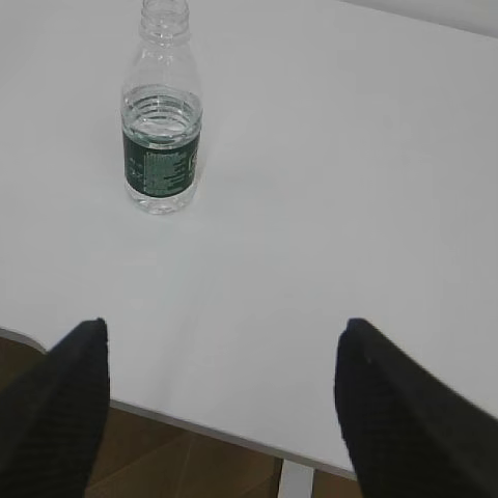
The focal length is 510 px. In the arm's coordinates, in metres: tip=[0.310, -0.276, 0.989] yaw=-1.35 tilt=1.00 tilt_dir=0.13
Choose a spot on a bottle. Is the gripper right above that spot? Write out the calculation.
Bottle: pixel (162, 118)
Where the gripper would land: (164, 475)
Offset right in the picture ~ -0.016 m
Offset up in the picture ~ 0.217 m
Picture right, in the arm's axes = (cos(yaw), sin(yaw)) = (cos(-1.35), sin(-1.35)) = (0.219, -0.976)
Picture up, in the arm's axes = (-sin(yaw), cos(yaw)) = (0.976, 0.219)
Move = offset right * picture right + offset up * picture up = -0.016 * (0.219, -0.976) + 0.217 * (0.976, 0.219) = (0.208, 0.063) m
New position = tip + move = (0.310, -0.276) + (0.208, 0.063) = (0.518, -0.213) m
Length of the move = sqrt(0.208**2 + 0.063**2) = 0.217 m
Lined up (within 0.02 m)? 0.217 >= 0.02, so no
